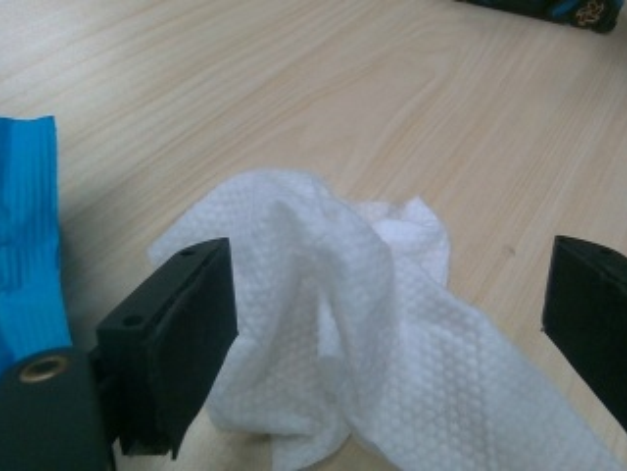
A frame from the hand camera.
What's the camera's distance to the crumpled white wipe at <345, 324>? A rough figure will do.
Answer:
about 5 inches
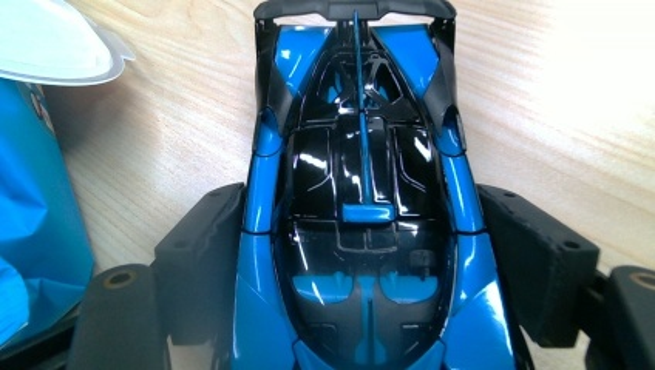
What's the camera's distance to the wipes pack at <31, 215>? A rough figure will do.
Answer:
about 3 inches
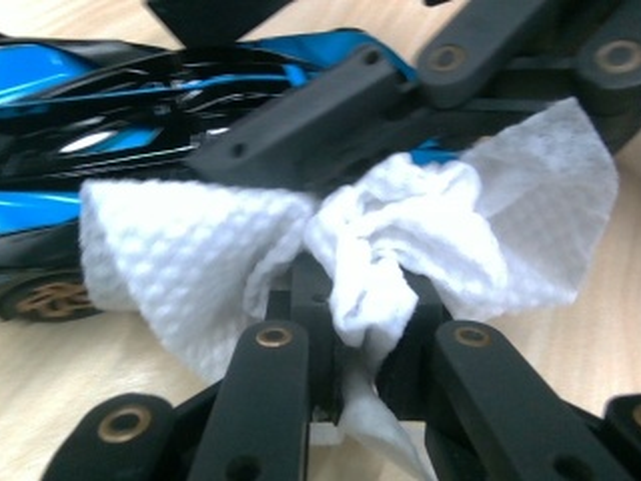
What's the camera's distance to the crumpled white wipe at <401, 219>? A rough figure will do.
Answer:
about 3 inches
